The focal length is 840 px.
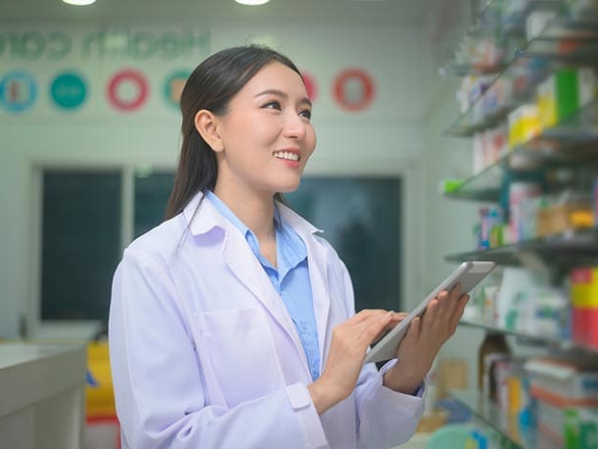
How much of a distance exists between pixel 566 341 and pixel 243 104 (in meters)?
0.80

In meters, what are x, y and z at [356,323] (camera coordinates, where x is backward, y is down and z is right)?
(-1.57, 0.18, 0.11)

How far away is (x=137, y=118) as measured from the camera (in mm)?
7059

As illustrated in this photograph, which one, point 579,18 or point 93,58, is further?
point 93,58

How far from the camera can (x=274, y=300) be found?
1678 millimetres

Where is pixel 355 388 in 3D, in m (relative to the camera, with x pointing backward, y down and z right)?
(-1.85, 0.36, 0.13)

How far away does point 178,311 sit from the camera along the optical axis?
1608 millimetres

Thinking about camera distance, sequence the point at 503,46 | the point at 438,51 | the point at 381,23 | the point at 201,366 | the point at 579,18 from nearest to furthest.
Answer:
the point at 579,18 < the point at 201,366 < the point at 503,46 < the point at 438,51 < the point at 381,23

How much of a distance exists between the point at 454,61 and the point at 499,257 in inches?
26.2

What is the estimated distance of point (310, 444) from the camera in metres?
1.52

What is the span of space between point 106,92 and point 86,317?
189cm

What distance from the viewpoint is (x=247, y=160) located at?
5.65ft

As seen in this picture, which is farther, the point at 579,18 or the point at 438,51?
the point at 438,51

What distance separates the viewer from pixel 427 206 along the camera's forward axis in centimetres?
683

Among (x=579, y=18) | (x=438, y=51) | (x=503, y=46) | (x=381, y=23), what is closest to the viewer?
(x=579, y=18)

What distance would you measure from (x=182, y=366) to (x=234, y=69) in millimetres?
623

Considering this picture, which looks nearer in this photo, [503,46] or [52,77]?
[503,46]

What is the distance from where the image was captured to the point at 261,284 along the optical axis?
5.52 ft

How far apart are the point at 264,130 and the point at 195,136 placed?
0.24 m

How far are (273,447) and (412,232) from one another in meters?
5.53

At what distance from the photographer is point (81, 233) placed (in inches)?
278

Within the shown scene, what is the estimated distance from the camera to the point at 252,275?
169 cm

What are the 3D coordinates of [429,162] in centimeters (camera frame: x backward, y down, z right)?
(-681, -51, 106)
